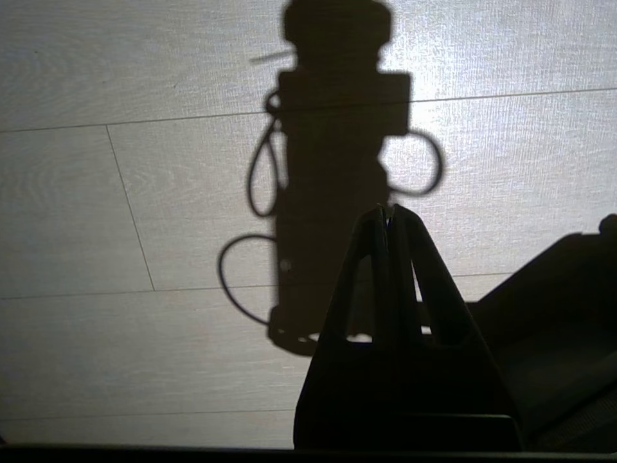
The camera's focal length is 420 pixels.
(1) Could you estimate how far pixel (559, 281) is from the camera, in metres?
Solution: Pixel (559, 281) sits about 0.46 metres away.
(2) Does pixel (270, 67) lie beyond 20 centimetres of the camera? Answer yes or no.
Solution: Yes
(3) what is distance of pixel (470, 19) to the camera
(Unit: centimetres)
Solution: The camera is 37 centimetres from pixel (470, 19).
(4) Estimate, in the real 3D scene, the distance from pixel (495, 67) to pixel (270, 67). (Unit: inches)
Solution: Looks like 8 inches.
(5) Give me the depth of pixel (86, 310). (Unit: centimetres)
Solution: Roughly 55 centimetres from the viewpoint.
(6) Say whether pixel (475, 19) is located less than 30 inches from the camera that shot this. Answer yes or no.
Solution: Yes
